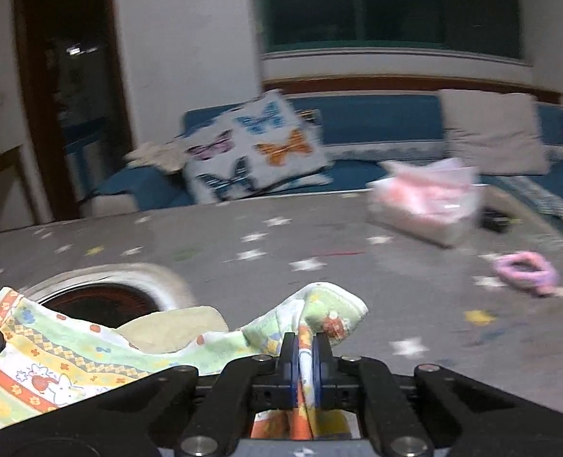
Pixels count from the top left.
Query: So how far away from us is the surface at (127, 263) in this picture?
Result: 44.1 centimetres
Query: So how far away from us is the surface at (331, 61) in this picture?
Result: 221.8 centimetres
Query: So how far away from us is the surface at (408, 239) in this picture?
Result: 41.6 centimetres
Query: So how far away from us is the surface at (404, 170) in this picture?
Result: 42.3 centimetres
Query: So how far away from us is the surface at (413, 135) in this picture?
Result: 176.3 centimetres
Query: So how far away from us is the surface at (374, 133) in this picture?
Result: 178.3 centimetres
